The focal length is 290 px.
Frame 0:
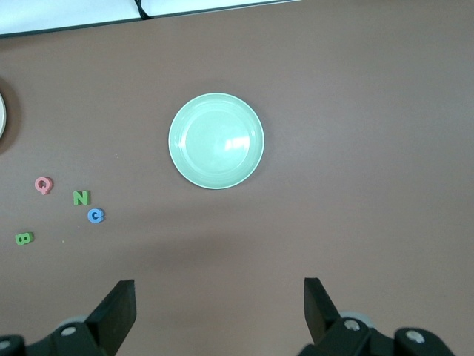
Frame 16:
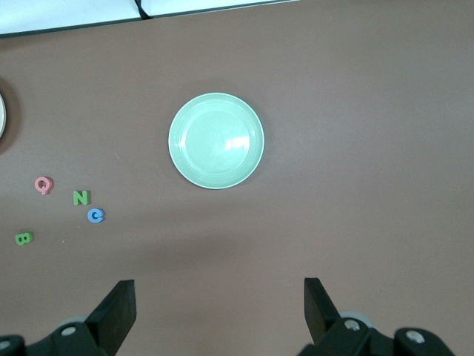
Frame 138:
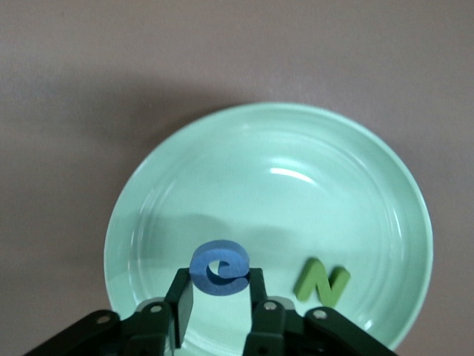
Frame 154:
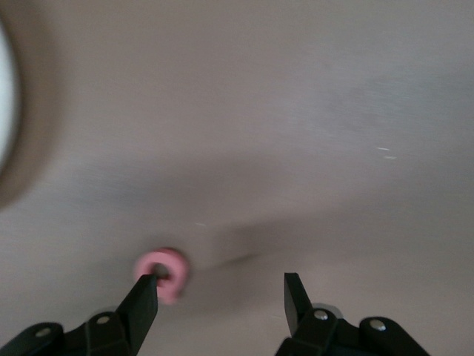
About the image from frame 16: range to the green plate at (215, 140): 61.1 cm
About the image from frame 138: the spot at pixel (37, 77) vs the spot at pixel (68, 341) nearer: The spot at pixel (68, 341)
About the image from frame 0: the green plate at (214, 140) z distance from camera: 61.1 cm
